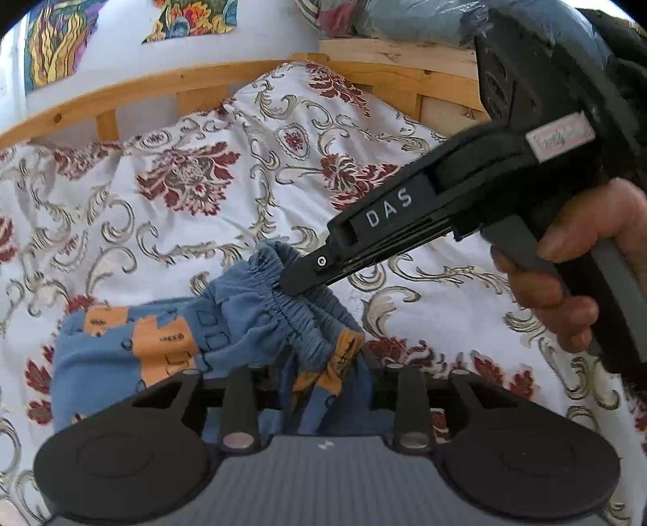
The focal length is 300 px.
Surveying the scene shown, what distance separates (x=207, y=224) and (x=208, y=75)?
44.5 centimetres

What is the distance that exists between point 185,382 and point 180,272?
0.232m

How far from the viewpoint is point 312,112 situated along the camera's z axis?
0.461 m

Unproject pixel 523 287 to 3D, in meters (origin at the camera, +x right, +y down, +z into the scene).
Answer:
(0.093, 0.004, 0.122)

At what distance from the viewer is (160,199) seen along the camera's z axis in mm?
349

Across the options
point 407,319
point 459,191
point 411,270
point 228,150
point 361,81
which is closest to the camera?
point 459,191

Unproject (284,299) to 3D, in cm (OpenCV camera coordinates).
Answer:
(-2.2, 1.0, 15.5)

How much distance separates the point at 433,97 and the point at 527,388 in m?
0.557

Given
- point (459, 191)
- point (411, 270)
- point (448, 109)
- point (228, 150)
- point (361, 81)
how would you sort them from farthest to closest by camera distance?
point (361, 81)
point (448, 109)
point (228, 150)
point (411, 270)
point (459, 191)

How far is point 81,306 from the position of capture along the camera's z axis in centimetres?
23.8

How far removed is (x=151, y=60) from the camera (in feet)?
1.510

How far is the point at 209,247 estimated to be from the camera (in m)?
0.318

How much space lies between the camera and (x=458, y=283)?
272mm

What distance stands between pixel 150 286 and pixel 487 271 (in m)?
0.360

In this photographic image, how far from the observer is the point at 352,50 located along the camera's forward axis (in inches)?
23.41

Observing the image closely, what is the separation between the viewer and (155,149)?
1.450 feet

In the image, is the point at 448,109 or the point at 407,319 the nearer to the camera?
the point at 407,319

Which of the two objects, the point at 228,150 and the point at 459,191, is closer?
the point at 459,191

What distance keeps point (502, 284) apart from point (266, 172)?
0.337 meters

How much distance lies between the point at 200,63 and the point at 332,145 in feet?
1.487

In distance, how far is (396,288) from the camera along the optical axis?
274mm

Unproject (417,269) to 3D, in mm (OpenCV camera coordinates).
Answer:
(89, -10, 291)

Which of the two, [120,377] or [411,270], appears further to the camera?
[411,270]
